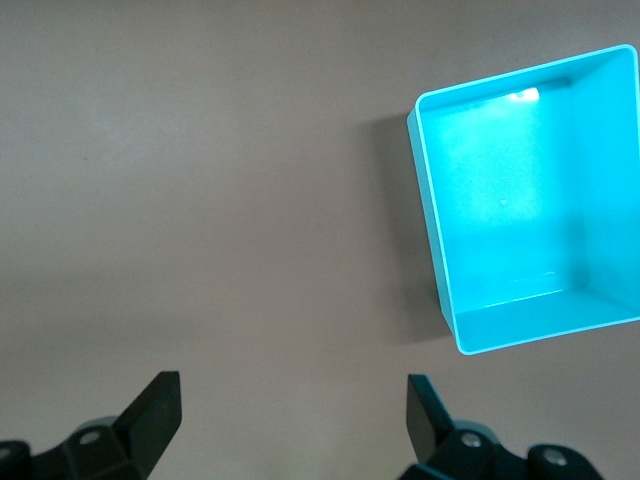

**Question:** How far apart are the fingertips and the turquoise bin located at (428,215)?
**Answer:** 386 mm

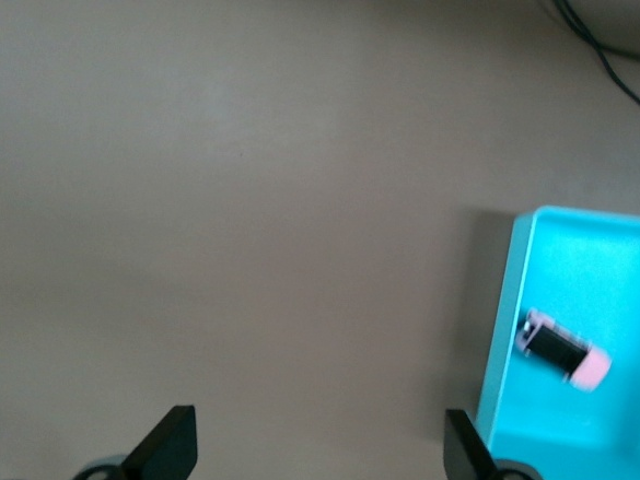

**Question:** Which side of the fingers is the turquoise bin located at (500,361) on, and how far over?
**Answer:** Right 195 mm

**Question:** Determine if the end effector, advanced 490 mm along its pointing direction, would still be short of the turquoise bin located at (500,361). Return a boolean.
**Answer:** False

